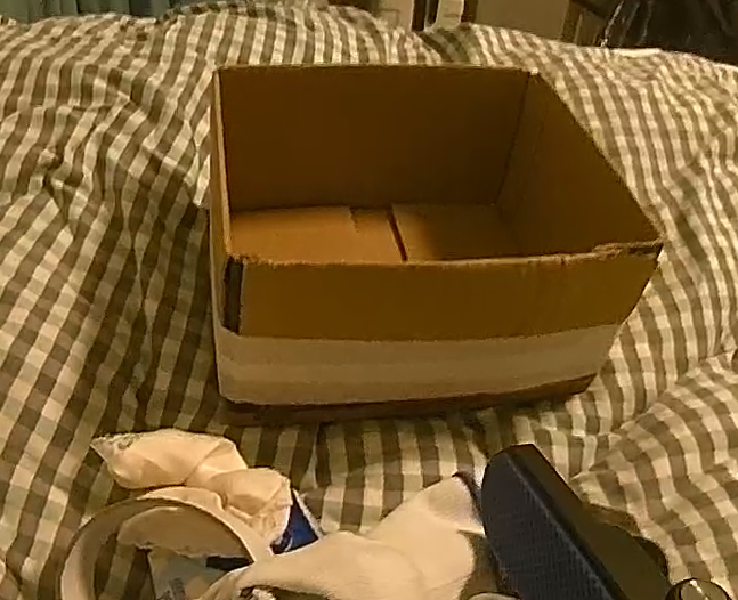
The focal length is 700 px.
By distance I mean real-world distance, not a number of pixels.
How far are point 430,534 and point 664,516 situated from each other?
0.403 feet

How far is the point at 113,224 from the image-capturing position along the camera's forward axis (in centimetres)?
41.8

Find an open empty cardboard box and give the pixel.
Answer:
(418, 244)

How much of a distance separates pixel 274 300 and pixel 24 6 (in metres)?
2.207

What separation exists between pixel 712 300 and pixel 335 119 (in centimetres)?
28.5

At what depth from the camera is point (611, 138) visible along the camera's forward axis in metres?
0.549

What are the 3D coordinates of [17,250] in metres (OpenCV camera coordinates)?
(-0.199, -0.027, 0.364)

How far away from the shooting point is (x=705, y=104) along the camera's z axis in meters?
0.583

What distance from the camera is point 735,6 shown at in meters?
1.390

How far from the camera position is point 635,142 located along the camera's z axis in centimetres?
54.8

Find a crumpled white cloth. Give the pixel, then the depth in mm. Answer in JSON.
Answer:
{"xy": [184, 460], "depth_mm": 296}

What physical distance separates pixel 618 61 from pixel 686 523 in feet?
1.729

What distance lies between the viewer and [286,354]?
1.049 feet

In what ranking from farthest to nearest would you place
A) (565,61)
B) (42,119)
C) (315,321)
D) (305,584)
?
(565,61) → (42,119) → (315,321) → (305,584)

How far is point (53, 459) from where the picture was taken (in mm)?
300

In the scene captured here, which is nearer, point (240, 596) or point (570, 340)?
point (240, 596)

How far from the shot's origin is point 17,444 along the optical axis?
0.294m

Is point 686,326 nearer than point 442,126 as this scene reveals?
Yes

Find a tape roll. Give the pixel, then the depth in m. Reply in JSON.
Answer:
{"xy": [103, 590], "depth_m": 0.272}

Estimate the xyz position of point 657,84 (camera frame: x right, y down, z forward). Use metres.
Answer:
(0.277, -0.187, 0.592)
